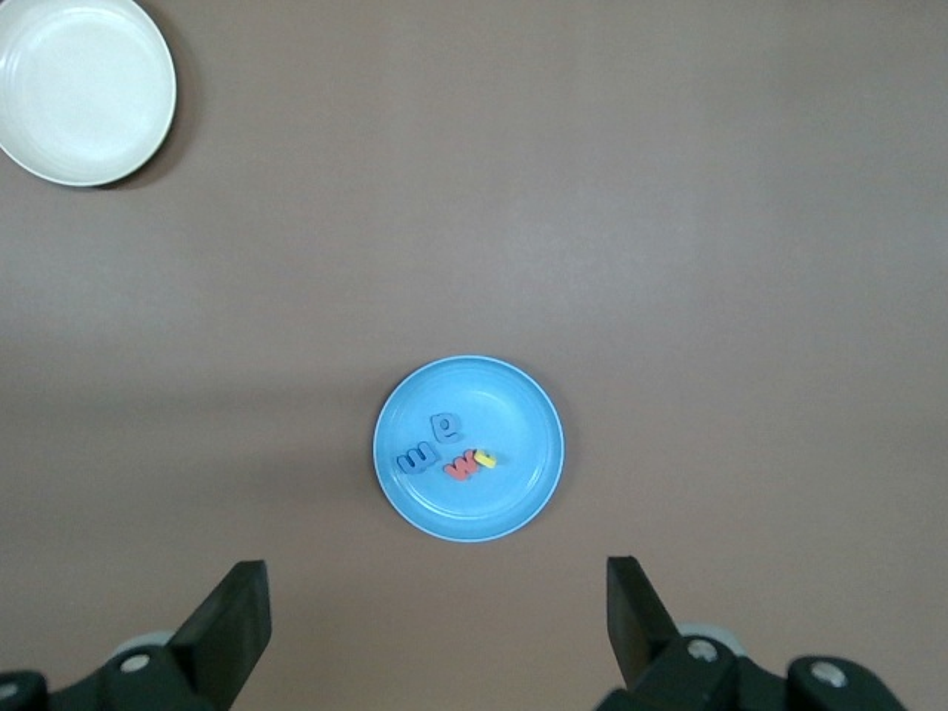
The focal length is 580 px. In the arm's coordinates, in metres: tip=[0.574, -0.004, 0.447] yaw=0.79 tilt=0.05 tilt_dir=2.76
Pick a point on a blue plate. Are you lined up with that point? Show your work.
Blue plate: pixel (468, 430)
Going straight down, the gripper lands at: (471, 385)
Gap right in the image: about -0.004 m
Gap up in the image: about -0.047 m
Image right, in the arm's axes = (cos(yaw), sin(yaw)) = (cos(0.79), sin(0.79)) = (0.704, 0.710)
Image up, in the arm's axes = (-sin(yaw), cos(yaw)) = (-0.710, 0.704)
Move = gap right * image right + gap up * image up = -0.004 * (0.704, 0.710) + (-0.047) * (-0.710, 0.704) = (0.031, -0.036) m
Goal = tip + move = (0.574, -0.004) + (0.031, -0.036) = (0.605, -0.040) m
Length of the move = sqrt(0.031^2 + (-0.036)^2) = 0.048 m
Lined up (within 0.02 m)? 0.048 >= 0.02, so no
